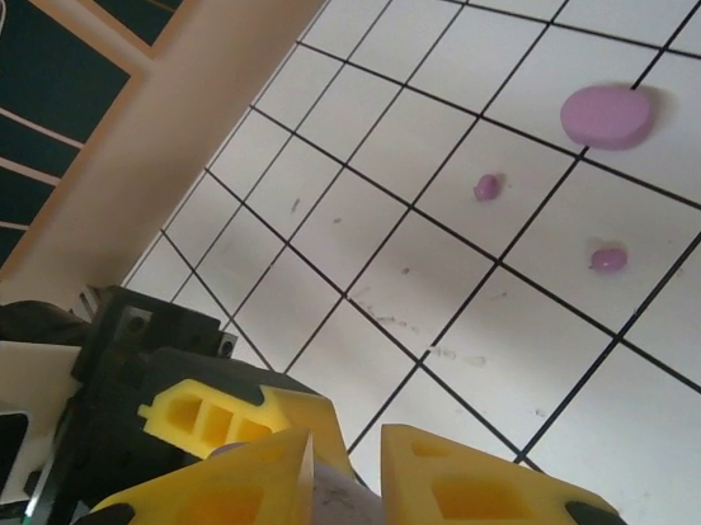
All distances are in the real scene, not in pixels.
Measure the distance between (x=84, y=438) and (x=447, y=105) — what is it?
1.362ft

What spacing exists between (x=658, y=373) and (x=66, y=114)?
25.50 inches

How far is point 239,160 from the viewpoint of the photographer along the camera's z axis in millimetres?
619

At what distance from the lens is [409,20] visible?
54.1 cm

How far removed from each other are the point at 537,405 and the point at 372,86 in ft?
1.178

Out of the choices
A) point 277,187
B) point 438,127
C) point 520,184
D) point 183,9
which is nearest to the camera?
point 520,184

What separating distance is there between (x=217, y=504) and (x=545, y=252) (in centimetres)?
34.8

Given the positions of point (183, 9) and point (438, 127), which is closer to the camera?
point (438, 127)

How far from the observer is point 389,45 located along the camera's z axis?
1.787ft

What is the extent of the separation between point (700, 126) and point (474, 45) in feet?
0.701

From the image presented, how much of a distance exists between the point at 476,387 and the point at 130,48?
0.553 metres

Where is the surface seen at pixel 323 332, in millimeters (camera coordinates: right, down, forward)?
(-25, 64, 457)

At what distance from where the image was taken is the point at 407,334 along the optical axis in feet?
1.351

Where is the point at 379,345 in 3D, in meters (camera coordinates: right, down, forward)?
(0.024, 0.070, 0.422)

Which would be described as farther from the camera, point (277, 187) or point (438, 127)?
point (277, 187)

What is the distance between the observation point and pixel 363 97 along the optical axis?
1.766 feet

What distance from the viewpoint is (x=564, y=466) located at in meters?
0.319

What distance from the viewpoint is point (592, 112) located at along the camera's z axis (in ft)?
1.205

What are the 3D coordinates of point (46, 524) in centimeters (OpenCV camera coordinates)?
(-9.4, 8.1, 15.0)

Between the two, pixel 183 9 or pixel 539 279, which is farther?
pixel 183 9

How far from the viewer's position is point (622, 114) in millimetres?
354

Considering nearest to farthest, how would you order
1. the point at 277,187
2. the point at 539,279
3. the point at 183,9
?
the point at 539,279, the point at 277,187, the point at 183,9

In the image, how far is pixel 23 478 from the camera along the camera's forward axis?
15.6 centimetres
